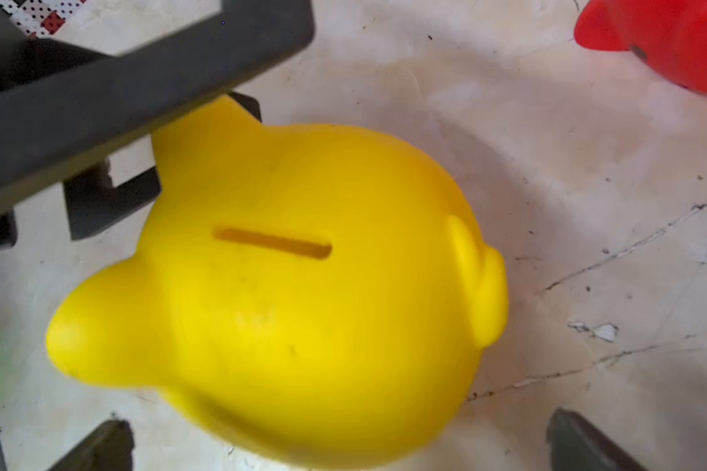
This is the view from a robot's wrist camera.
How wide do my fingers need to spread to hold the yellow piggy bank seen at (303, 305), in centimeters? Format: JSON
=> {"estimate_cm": 8.4}
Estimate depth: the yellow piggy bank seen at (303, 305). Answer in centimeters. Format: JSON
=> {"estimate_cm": 8.7}
